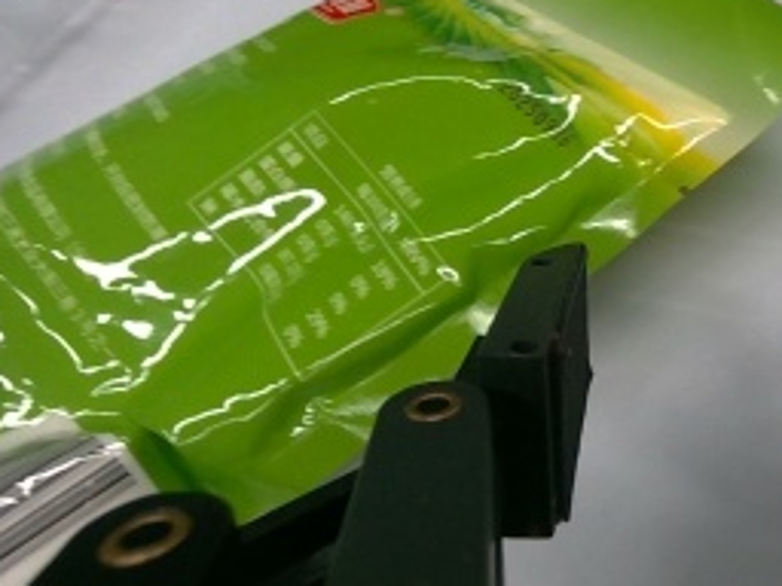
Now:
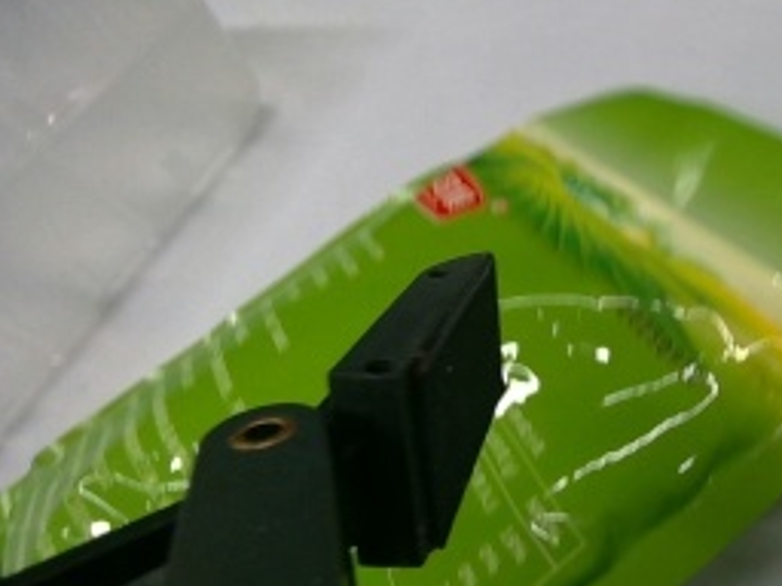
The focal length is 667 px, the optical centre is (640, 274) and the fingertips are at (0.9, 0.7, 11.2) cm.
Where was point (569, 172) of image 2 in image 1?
out of view
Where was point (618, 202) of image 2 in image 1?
[513, 19]
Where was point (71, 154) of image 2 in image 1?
out of view
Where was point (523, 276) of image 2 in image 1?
[411, 61]
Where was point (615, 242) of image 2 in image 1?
[505, 42]
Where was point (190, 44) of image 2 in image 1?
out of view
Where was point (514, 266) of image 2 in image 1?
[403, 54]
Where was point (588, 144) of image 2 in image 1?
out of view
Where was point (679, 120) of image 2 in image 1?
out of view
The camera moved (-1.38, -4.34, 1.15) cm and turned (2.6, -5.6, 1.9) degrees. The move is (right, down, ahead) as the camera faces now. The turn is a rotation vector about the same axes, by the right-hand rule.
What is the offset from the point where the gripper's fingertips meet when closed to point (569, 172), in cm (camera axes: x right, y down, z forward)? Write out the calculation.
Same point in image 1: out of view, so can't triangulate
Depth by eye ≈ 18.8 cm
Right of the camera = (x − centre x) × depth ÷ focal length = (569 − 640) × 18.8 ÷ 667 = -2.0 cm
Down from the camera = (y − centre y) × depth ÷ focal length = (172 − 274) × 18.8 ÷ 667 = -2.9 cm
Offset = (right, down, depth) − fingertips = (-2.0, -2.9, 18.8) − (0.9, 0.7, 11.2) = (-2.9, -3.6, 7.6) cm
Between the fingers? no
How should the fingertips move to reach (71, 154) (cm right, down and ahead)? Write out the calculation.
Same point in image 1: out of view, so can't triangulate
Depth by eye ≈ 20.7 cm
Right of the camera ≈ -17.9 cm
Down from the camera ≈ -3.8 cm
Offset = (right, down, depth) − fingertips = (-17.9, -3.8, 20.7) − (0.9, 0.7, 11.2) = (-18.8, -4.5, 9.5) cm
Between the fingers? no
